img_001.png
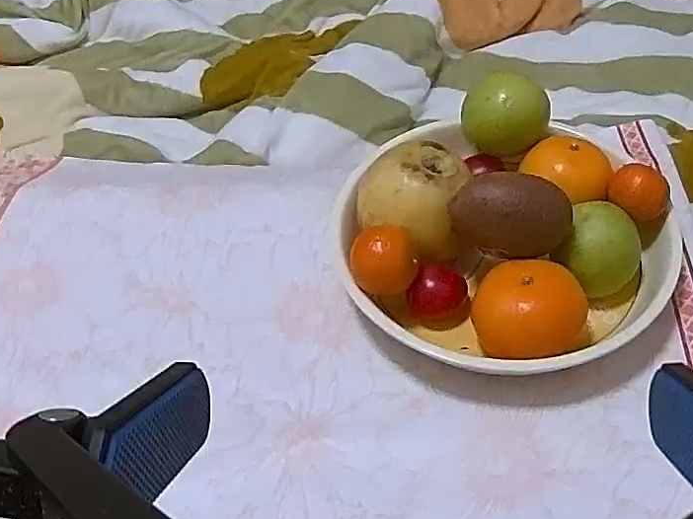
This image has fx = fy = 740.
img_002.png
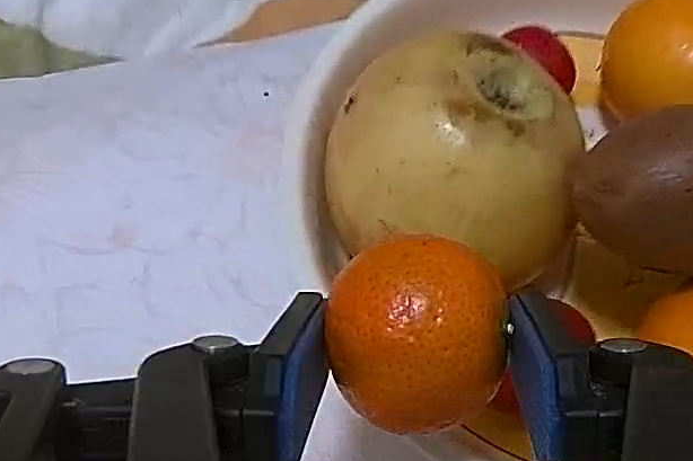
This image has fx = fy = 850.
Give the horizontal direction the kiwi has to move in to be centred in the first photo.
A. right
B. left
B

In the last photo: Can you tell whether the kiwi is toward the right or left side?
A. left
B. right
B

